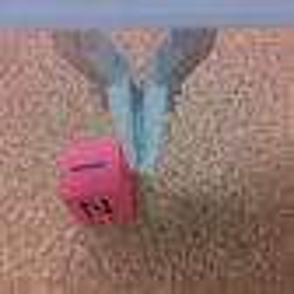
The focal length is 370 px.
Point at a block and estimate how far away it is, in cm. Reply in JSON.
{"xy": [96, 183], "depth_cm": 19.9}
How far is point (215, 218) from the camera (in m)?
0.21
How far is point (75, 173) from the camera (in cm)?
20.4
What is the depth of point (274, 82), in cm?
25.9
